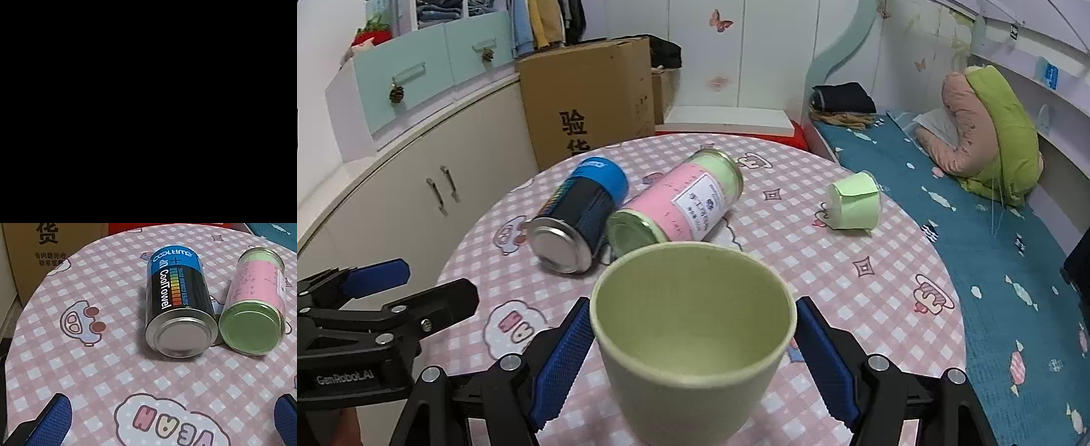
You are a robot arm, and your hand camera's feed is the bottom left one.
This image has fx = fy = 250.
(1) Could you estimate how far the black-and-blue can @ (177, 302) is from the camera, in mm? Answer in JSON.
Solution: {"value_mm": 213}
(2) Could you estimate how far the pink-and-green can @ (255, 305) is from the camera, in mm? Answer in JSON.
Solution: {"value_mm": 228}
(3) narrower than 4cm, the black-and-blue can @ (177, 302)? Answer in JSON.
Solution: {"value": false}
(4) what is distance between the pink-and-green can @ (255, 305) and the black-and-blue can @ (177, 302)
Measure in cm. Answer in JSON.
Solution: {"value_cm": 7.5}
